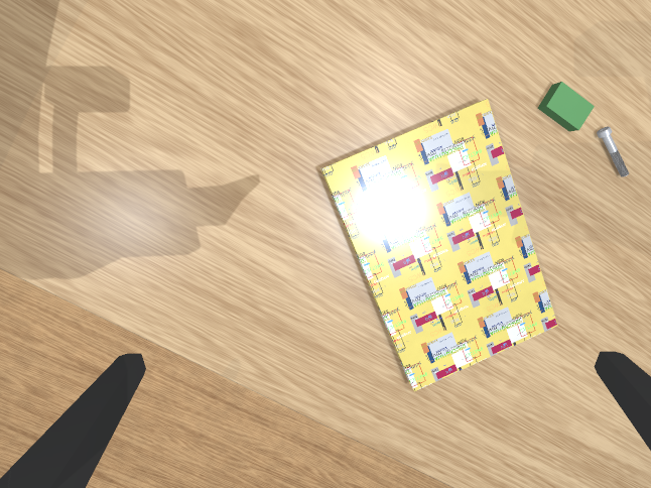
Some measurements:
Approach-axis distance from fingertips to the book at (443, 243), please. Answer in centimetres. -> 28.0 cm.
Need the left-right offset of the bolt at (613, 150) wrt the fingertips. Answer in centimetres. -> I'd say 27.4 cm to the right.
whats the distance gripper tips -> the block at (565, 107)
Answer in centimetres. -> About 40.0 cm straight-line.
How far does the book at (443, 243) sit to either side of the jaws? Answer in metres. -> Approximately 0.096 m to the right.
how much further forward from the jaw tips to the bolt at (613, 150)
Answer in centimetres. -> 33.8 cm from the fingertips.
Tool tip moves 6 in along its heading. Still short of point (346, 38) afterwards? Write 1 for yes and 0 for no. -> 1
